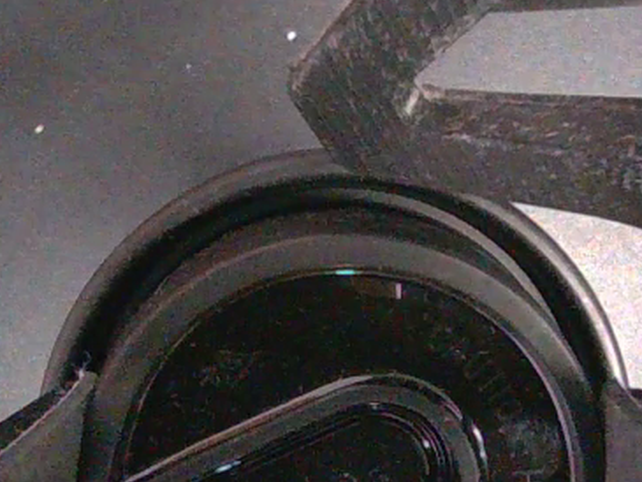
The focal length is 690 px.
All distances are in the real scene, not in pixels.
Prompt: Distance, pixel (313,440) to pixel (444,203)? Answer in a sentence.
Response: As the crow flies, pixel (313,440) to pixel (444,203) is 0.038 m.

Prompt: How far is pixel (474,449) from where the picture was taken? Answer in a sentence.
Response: In this image, the depth of pixel (474,449) is roughly 0.093 m.

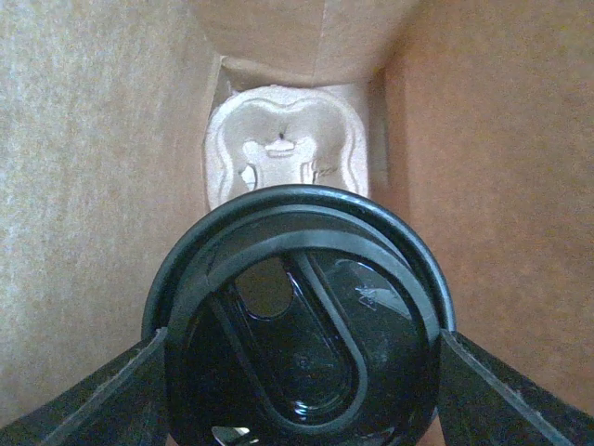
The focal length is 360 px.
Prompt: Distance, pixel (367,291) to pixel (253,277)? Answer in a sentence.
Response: As the crow flies, pixel (367,291) to pixel (253,277) is 0.029 m.

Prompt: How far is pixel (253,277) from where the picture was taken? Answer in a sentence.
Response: In this image, the depth of pixel (253,277) is roughly 0.091 m.

